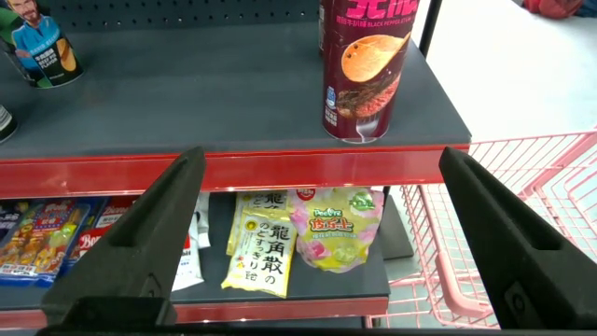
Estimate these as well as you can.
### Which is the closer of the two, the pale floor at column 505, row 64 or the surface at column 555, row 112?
the surface at column 555, row 112

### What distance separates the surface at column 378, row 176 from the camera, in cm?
30.0 cm

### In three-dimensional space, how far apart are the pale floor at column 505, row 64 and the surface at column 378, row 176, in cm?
249.7 cm

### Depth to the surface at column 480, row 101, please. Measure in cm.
192.8 cm

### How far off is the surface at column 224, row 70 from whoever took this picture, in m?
0.395 m

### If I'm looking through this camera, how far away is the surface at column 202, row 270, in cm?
65.0 cm

